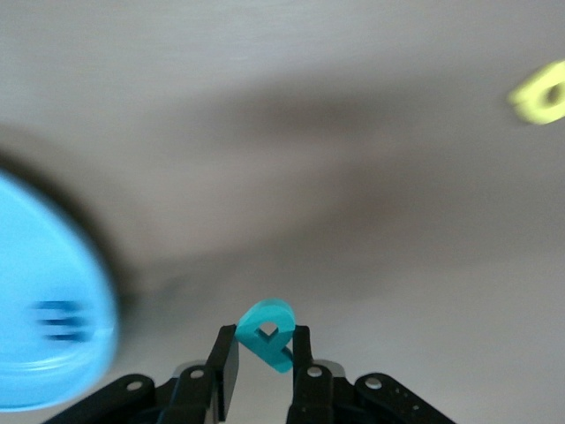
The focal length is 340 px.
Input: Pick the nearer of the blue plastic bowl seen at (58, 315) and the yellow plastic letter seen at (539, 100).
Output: yellow plastic letter
